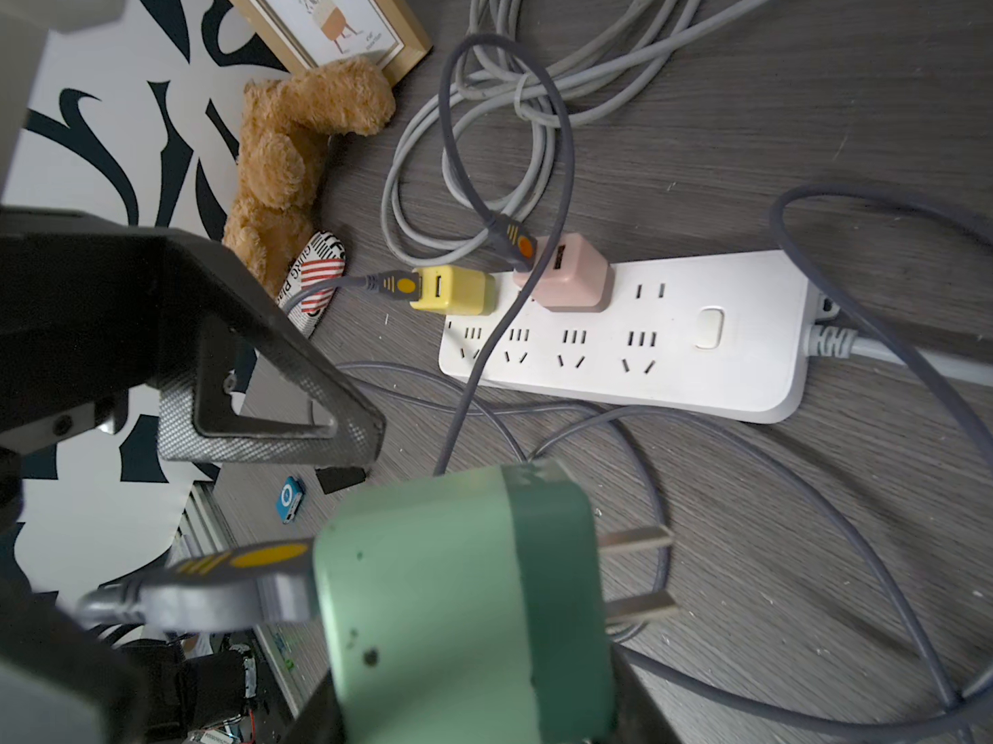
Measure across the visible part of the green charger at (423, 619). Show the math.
Actual size ≈ 4.2 cm
Opposite edges: (325, 631), (601, 598)
Size in pixels = sqrt((601 - 325)^2 + (631 - 598)^2) = 278 px
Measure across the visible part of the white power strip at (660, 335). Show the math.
Actual size ≈ 7.4 cm
Opposite edges: (651, 404), (671, 259)
Size in pixels = sqrt((671 - 651)^2 + (404 - 259)^2) = 146 px
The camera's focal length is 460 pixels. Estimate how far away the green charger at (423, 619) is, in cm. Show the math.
Depth = focal length * actual size / size in pixels = 460 * 4.2 / 278 = 6.9 cm
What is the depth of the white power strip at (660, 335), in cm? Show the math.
Depth = focal length * actual size / size in pixels = 460 * 7.4 / 146 = 23.3 cm
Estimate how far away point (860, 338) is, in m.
0.203
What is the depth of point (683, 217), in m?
0.273
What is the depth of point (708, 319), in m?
0.227
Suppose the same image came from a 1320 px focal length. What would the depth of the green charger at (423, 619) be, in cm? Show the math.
Depth = focal length * actual size / size in pixels = 1320 * 4.2 / 278 = 19.9 cm
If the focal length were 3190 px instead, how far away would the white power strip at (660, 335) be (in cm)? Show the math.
Depth = focal length * actual size / size in pixels = 3190 * 7.4 / 146 = 161.7 cm
